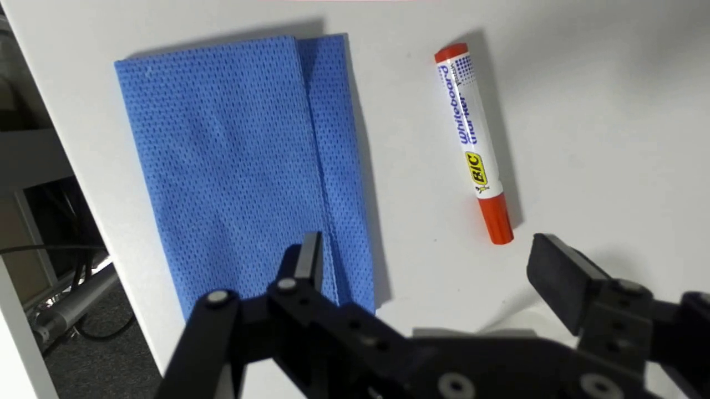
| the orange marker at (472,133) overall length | 5.3 in |
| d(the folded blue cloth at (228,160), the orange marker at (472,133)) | 6.1 in |
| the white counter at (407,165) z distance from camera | 10.8 in |
